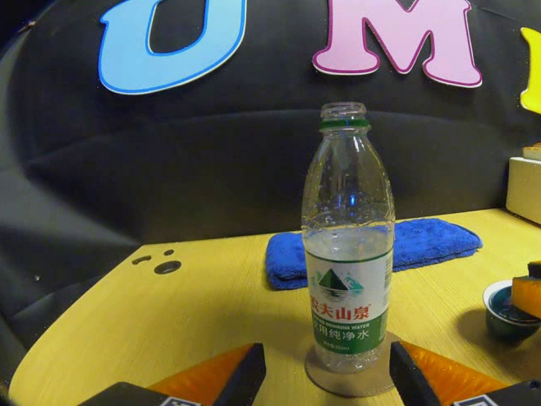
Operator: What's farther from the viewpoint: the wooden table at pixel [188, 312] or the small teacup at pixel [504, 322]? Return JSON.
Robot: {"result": "wooden table"}
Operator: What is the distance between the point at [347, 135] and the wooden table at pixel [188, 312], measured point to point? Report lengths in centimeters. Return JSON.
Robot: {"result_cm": 30}
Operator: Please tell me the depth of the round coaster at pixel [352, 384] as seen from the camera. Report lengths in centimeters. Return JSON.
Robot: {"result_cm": 16}
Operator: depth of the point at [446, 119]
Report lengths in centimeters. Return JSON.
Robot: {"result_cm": 42}
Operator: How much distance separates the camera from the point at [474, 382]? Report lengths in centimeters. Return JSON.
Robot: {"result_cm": 6}
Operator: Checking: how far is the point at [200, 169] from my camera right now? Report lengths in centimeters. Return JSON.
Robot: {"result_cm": 48}
